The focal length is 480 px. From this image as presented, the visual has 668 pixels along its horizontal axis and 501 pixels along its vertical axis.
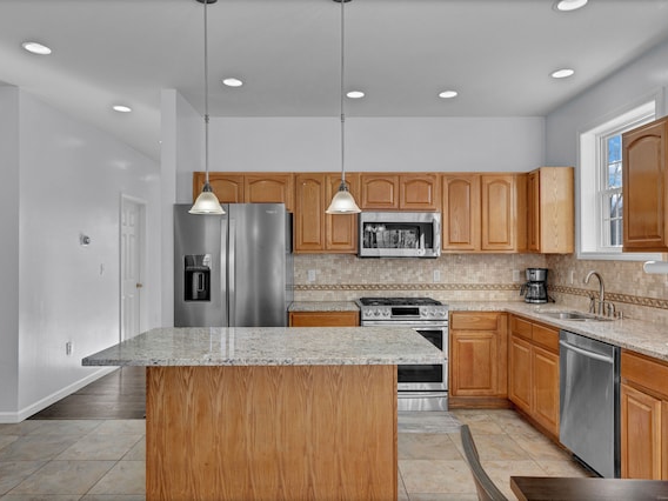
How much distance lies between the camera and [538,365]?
3628mm

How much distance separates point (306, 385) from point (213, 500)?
0.68 metres

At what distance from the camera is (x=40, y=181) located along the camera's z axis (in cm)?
419

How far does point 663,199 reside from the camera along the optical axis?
2549 millimetres

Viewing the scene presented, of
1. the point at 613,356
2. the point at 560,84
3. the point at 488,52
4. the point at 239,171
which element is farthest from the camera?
the point at 239,171

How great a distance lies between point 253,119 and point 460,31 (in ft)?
7.99

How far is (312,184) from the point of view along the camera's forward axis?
4551 millimetres

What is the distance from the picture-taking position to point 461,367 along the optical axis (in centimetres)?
426

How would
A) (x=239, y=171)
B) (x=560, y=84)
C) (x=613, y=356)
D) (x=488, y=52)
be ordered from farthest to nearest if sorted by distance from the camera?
(x=239, y=171) → (x=560, y=84) → (x=488, y=52) → (x=613, y=356)

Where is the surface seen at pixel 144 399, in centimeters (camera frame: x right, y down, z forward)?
(-182, 142, 458)

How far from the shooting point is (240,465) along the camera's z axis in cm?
221

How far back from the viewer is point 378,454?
2246 millimetres

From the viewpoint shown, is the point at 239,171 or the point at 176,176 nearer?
the point at 176,176

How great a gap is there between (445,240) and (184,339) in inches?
112

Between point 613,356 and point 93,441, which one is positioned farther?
point 93,441

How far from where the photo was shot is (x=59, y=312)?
4.48 m

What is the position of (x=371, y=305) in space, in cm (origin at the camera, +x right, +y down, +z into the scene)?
(33, 48, 428)

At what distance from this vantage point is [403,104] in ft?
14.6

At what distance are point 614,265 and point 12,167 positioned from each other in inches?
189

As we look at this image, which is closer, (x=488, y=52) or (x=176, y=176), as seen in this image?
(x=488, y=52)

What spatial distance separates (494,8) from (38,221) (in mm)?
3923

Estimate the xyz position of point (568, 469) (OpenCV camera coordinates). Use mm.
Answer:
(1473, 1377, 3073)

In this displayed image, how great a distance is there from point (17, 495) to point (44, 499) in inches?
7.1
